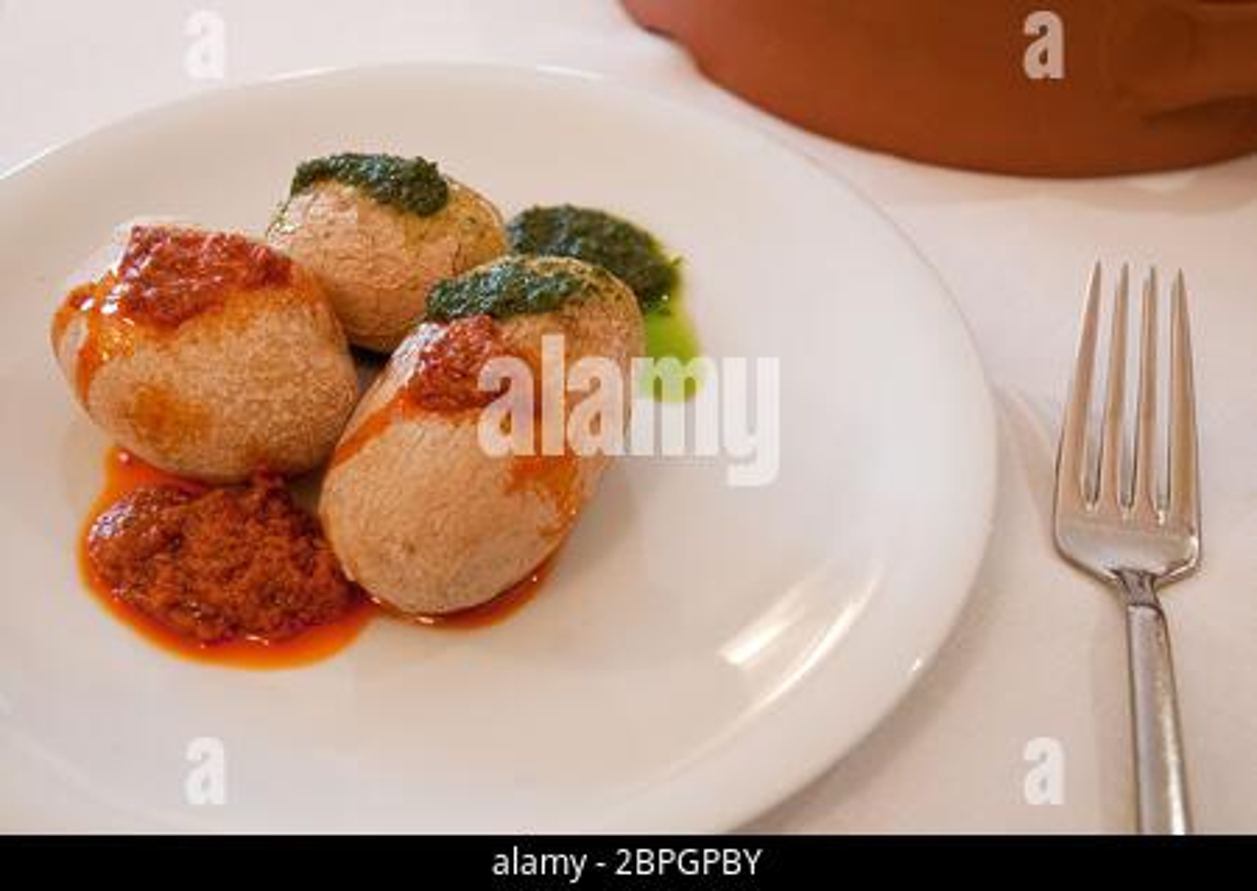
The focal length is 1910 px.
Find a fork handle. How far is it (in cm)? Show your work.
Location: (1155, 713)
Edges: (1141, 576), (1169, 833)
Apparent span = √((1169 − 1141)² + (833 − 576)²) = 259 px
Actual span ≈ 4.4 cm
Depth = focal length × actual span ÷ apparent span = 1910 × 4.4 ÷ 259 = 32.4 cm
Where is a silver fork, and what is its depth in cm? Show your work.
Location: (1135, 523)
Edges: (1124, 266), (1157, 830)
Apparent span = √((1157 − 1124)² + (830 − 266)²) = 565 px
Actual span ≈ 10.7 cm
Depth = focal length × actual span ÷ apparent span = 1910 × 10.7 ÷ 565 = 36.2 cm
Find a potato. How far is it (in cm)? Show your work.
Location: (439, 459)
Edges: (378, 599), (579, 263)
Apparent span = √((579 − 378)² + (599 − 263)²) = 392 px
Actual span ≈ 7.0 cm
Depth = focal length × actual span ÷ apparent span = 1910 × 7.0 ÷ 392 = 34.1 cm
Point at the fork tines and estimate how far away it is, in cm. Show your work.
Location: (1107, 462)
Edges: (1127, 266), (1129, 515)
Apparent span = √((1129 − 1127)² + (515 − 266)²) = 249 px
Actual span ≈ 4.8 cm
Depth = focal length × actual span ÷ apparent span = 1910 × 4.8 ÷ 249 = 36.8 cm
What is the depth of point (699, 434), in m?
0.388
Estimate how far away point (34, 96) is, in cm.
48.9
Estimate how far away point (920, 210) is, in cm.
45.9
